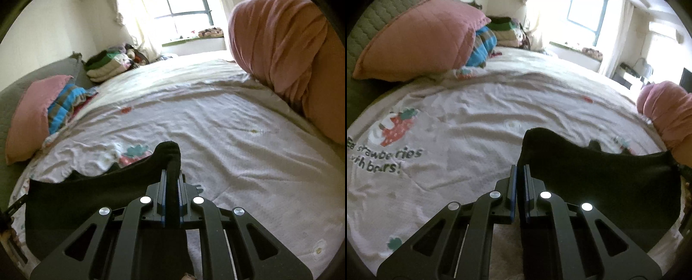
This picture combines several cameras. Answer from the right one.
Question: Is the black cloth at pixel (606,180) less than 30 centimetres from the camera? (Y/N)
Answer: Y

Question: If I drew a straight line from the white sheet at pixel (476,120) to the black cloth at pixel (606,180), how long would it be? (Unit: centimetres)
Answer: 24.2

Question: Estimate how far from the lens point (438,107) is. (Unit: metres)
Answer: 0.251

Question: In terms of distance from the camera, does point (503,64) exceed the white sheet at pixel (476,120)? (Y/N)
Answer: Y

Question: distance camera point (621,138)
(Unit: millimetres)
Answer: 315

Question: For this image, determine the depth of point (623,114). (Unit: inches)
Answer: 18.1

